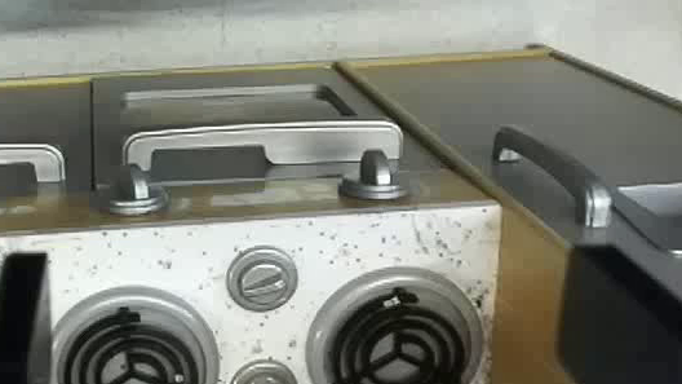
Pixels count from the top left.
1. Compute the depth of the point at (539,291) in camera coordinates.
roughly 698 mm
2. How much distance separates the camera from the point at (129,65)?
roughly 1200 mm
3. How far back from the lens is the point at (536,316)?
roughly 704 mm
4. Is the point at (3,93) or the point at (264,274) the nearer one?
the point at (264,274)
5. Tell me how far into the scene the point at (565,168) sits, measured from the camera.
roughly 742 mm
6. If you stretched a string from the point at (78,93) straight to the point at (565,168), how long would it be?
roughly 609 mm
